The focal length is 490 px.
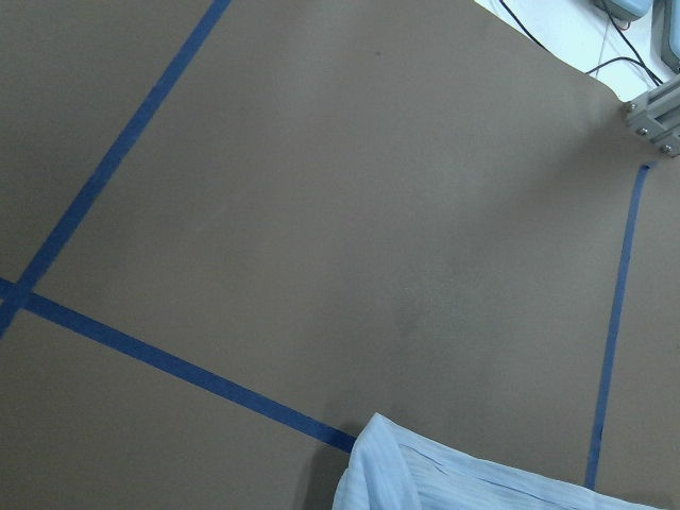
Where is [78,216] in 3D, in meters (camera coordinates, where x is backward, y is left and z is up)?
(-0.291, 0.155, 0.025)

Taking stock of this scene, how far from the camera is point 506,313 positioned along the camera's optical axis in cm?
37.8

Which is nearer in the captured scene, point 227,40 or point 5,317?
point 5,317

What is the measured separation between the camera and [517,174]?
420 millimetres

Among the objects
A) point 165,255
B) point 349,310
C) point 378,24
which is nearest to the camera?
point 165,255

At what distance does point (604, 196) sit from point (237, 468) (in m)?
0.39

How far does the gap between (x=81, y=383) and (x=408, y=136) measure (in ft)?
0.93

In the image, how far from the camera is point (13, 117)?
11.53 inches

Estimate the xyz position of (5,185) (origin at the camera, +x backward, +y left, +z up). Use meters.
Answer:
(-0.282, 0.192, 0.042)

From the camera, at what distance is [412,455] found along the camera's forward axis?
1.029 feet

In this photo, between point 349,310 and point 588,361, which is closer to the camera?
point 349,310

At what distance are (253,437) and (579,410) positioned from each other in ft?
0.82

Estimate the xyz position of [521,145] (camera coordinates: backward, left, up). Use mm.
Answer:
(-430, -157, 98)

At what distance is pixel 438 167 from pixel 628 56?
0.49 meters

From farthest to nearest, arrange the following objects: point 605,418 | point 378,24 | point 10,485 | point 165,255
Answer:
point 378,24
point 605,418
point 165,255
point 10,485

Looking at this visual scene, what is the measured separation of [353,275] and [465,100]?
194 millimetres

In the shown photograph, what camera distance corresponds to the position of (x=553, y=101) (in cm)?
45.9

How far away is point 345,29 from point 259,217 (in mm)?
180

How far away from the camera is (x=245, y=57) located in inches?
14.12

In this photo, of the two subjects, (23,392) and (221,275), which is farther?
(221,275)

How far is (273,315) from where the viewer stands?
316 millimetres

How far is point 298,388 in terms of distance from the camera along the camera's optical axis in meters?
0.31

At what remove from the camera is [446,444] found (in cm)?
33.4
